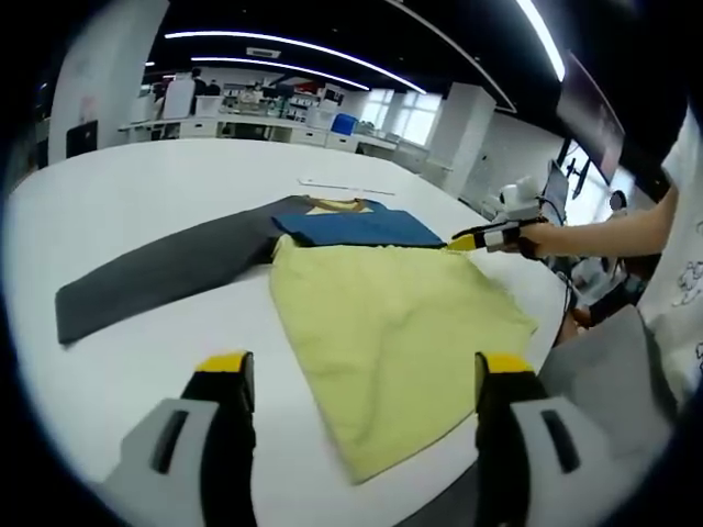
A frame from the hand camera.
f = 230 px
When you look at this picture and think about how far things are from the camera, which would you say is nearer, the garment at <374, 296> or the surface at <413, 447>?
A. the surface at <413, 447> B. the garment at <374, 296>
A.
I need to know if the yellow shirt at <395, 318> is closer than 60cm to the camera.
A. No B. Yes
B.
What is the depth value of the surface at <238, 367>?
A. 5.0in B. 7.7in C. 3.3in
C.
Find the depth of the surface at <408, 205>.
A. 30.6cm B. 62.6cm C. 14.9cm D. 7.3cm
B.
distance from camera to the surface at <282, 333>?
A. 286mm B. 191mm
B.
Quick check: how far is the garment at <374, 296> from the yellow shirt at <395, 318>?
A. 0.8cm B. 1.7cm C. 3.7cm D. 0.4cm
C.
